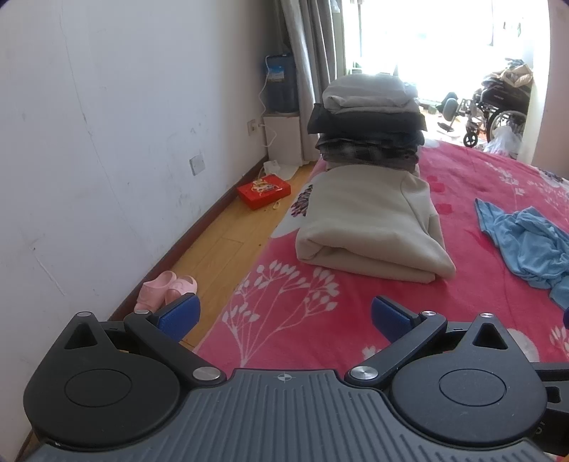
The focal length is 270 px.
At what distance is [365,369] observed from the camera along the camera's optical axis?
2.43 inches

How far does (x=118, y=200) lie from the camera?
0.824m

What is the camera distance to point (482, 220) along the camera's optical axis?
462 millimetres

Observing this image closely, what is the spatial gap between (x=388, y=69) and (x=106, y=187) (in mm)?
2136

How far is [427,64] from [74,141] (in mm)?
3195

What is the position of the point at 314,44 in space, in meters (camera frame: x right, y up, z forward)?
(0.162, 1.158, 1.331)

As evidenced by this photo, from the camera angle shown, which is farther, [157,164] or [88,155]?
[157,164]

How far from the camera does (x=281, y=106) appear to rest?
1491mm

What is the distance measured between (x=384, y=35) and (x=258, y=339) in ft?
9.798

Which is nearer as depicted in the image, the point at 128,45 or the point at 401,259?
the point at 401,259

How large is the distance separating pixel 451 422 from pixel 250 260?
3.690ft

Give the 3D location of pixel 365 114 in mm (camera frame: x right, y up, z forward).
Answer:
(167, 260, 521)

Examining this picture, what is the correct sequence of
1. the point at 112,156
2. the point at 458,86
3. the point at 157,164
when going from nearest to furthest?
the point at 112,156 < the point at 157,164 < the point at 458,86

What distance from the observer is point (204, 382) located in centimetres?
5.6

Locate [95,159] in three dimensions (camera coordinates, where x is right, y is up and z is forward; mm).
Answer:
(-633, 247, 688)

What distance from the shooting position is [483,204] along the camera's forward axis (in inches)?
19.75

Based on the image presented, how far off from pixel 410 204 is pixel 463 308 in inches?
8.22

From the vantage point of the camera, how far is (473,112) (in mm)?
1721

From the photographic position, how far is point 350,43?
175.3cm

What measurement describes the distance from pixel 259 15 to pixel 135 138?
3.640 feet

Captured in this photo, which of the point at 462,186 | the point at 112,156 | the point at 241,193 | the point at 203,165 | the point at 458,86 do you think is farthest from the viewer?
the point at 458,86

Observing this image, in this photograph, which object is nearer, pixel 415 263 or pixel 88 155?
pixel 415 263

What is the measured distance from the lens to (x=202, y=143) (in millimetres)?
1171
